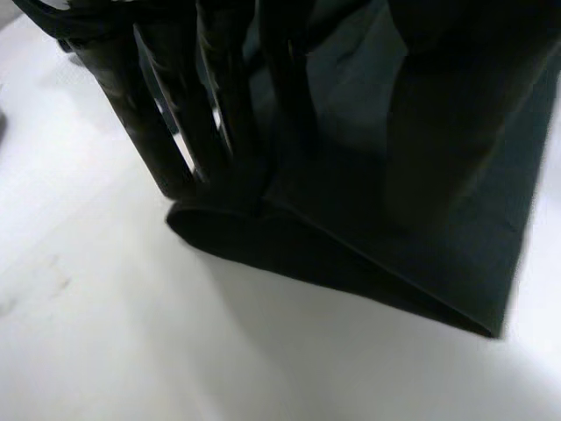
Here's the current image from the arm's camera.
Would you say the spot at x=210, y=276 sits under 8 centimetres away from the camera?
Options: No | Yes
No
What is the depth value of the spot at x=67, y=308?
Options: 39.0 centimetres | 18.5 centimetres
18.5 centimetres
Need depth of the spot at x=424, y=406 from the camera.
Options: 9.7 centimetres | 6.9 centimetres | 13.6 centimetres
13.6 centimetres
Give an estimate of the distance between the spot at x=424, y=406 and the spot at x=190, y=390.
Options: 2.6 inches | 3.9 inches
3.9 inches
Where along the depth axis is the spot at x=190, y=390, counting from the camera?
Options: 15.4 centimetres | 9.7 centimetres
15.4 centimetres
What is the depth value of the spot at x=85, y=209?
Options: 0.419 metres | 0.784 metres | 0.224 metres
0.224 metres
